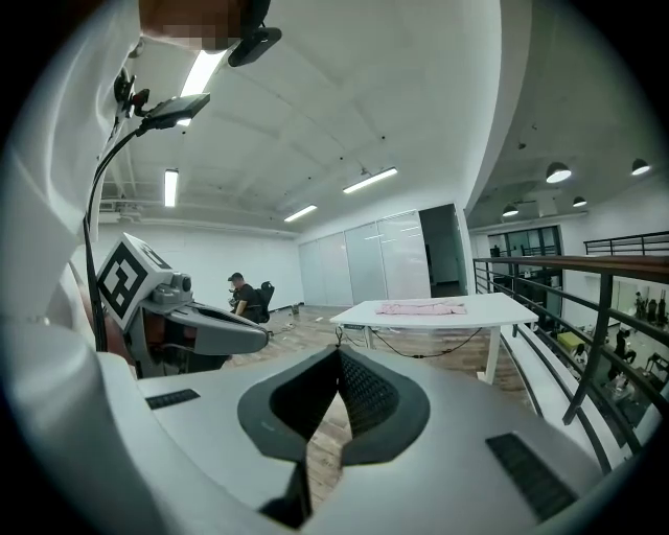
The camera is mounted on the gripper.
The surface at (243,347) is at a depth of 13.3 centimeters.
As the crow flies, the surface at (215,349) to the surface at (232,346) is 1.6 centimeters.
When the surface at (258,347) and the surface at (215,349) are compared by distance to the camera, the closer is the surface at (215,349).
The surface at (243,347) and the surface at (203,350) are 3.8 centimeters apart.
